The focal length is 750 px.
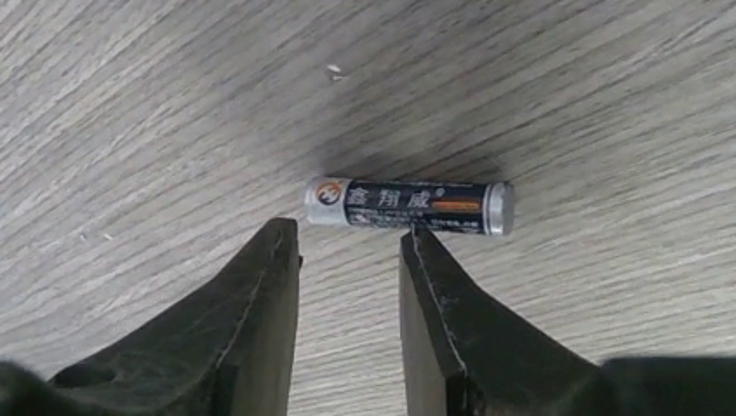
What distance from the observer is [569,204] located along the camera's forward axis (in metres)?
0.144

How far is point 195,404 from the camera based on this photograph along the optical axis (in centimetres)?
6.4

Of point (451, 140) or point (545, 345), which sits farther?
point (451, 140)

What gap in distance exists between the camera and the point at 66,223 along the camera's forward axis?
20.9 centimetres

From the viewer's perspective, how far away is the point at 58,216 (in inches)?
8.17

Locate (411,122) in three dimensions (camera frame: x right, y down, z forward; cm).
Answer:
(0.8, -1.7, 14.4)

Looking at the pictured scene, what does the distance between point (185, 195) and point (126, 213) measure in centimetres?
2.3

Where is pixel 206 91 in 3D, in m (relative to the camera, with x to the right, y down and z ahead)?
(-0.034, -0.025, 0.157)

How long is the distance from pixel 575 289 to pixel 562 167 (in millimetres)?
31

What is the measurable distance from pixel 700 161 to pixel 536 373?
0.223 feet

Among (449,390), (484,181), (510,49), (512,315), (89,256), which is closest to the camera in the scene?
(449,390)

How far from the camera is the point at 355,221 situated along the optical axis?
153 mm

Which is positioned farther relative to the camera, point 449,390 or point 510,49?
point 510,49

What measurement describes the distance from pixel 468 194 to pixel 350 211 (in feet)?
0.081

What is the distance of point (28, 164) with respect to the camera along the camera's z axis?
19.7 cm

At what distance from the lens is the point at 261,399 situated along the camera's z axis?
0.101 metres

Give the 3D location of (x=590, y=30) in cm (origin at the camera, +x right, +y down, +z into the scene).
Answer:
(3.6, -2.9, 11.9)

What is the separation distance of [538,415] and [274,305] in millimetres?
70

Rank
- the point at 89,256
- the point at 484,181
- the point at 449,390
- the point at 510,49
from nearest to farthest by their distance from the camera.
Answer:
1. the point at 449,390
2. the point at 510,49
3. the point at 484,181
4. the point at 89,256

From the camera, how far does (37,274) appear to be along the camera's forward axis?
0.762 ft

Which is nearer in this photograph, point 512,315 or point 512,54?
point 512,315

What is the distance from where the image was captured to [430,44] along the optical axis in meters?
0.131
